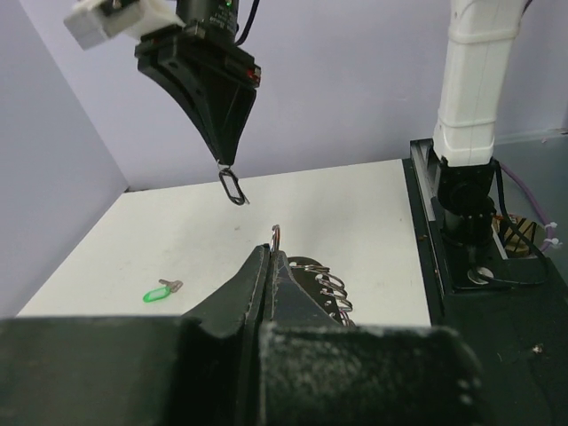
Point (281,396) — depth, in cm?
Depth: 2.9 centimetres.
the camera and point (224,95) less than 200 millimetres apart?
no
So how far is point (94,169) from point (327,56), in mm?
roughly 611 millimetres
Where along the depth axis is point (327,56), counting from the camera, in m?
I'd estimate 0.670 metres.
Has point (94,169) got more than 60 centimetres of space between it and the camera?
yes
